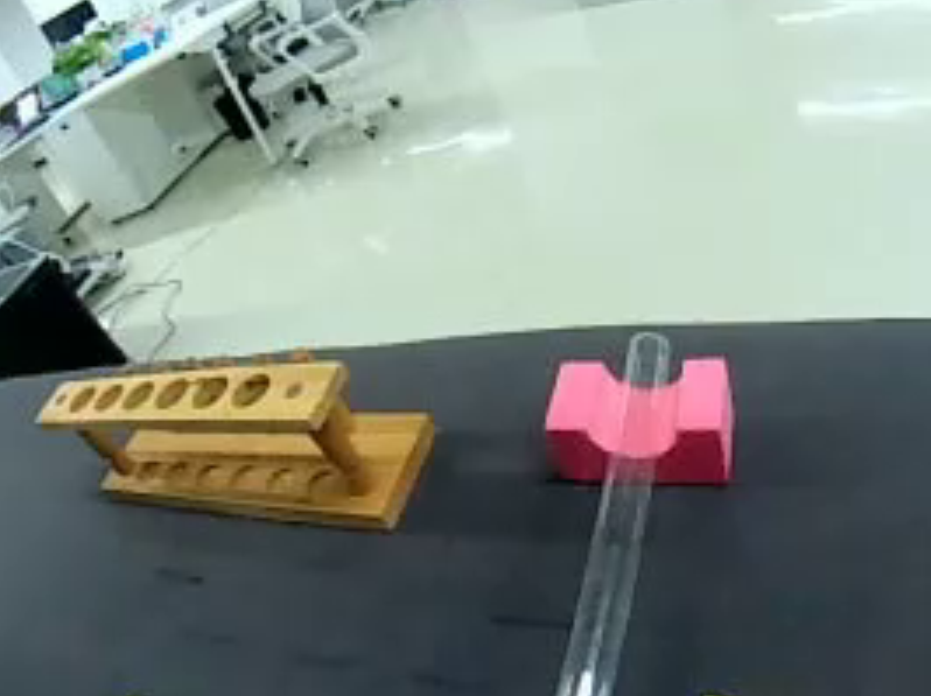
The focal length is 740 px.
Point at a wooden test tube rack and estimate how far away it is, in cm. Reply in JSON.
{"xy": [246, 452], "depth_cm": 42.8}
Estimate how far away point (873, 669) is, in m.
0.23
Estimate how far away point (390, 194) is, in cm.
255.8
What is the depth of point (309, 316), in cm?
217.1
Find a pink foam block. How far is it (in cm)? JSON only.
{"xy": [680, 428], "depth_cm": 29.7}
